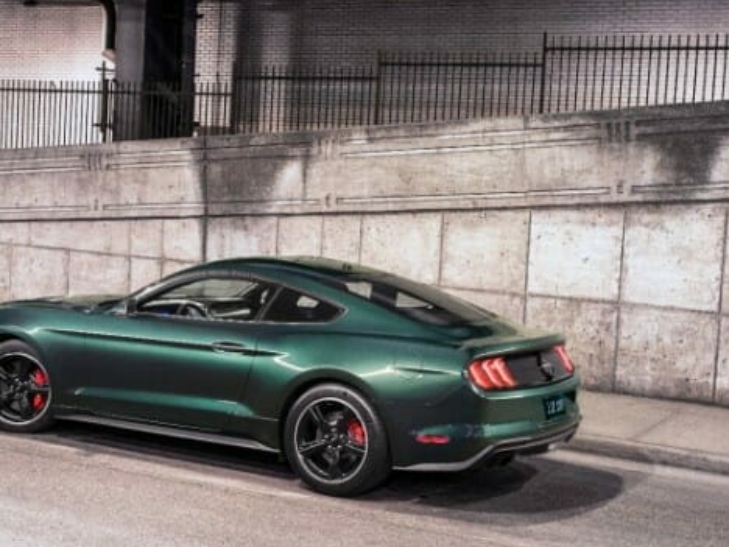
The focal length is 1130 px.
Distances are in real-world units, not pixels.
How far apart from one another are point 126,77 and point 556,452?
12211 millimetres

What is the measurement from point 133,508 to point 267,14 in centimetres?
1471

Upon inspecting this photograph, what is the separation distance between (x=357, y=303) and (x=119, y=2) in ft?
42.0

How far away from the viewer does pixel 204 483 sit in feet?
24.2

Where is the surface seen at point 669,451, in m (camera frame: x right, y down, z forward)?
(2.36, 1.38, 8.80)

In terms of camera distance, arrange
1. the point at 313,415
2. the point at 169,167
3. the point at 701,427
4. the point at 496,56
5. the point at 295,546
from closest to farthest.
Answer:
1. the point at 295,546
2. the point at 313,415
3. the point at 701,427
4. the point at 169,167
5. the point at 496,56

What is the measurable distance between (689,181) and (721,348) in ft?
5.28

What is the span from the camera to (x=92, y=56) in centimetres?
2212

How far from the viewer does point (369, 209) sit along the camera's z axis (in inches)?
492

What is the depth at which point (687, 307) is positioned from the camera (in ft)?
35.7

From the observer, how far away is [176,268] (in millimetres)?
13817

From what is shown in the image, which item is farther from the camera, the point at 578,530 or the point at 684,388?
the point at 684,388

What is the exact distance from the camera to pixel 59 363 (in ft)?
26.9

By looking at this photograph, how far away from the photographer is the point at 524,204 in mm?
11611

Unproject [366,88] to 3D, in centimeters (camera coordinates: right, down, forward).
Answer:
(4, -310, 1886)

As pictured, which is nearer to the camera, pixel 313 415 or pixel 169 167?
pixel 313 415

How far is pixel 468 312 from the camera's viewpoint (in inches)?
310

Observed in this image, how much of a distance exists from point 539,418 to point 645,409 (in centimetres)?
359

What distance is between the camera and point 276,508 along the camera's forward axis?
6890mm

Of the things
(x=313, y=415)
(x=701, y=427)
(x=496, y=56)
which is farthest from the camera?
(x=496, y=56)

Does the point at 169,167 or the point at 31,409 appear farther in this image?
the point at 169,167

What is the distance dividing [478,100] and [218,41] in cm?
526

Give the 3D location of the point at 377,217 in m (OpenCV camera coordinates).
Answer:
(0.15, -0.62, 12.47)
